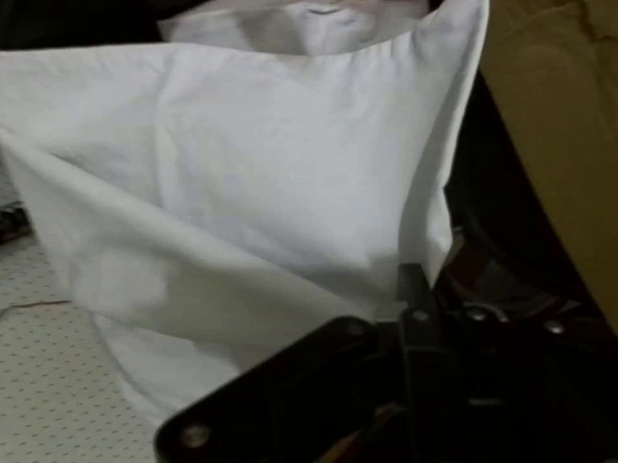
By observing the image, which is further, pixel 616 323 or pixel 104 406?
pixel 104 406

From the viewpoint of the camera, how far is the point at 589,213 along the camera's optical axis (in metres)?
0.428

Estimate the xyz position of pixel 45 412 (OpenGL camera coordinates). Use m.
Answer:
(-0.608, -0.420, -1.133)

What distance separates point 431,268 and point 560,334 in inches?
1.94

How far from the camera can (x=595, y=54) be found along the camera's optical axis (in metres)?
0.364

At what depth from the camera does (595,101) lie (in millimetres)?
380

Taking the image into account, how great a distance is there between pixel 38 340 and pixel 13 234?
258 mm

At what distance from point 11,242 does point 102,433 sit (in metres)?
0.504

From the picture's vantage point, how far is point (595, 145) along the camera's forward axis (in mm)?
396

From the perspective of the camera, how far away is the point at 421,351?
0.103 meters

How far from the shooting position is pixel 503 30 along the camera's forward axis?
0.407 meters

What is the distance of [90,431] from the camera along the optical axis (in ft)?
3.834

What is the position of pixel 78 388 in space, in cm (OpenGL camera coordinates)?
(-55.5, -37.9, -117.7)

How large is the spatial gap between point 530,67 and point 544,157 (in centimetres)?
8.5

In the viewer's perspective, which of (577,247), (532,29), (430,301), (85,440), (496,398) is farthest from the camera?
(85,440)

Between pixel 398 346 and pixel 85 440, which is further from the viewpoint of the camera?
pixel 85 440

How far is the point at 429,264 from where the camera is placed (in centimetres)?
15.8

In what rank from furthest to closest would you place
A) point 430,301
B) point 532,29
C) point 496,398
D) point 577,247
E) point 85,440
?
point 85,440, point 577,247, point 532,29, point 430,301, point 496,398

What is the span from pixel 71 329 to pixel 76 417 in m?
0.207

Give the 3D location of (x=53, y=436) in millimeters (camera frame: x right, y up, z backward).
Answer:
(-588, -475, -1131)

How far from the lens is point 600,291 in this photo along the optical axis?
18.01 inches

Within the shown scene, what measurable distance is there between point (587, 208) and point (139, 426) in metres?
1.171
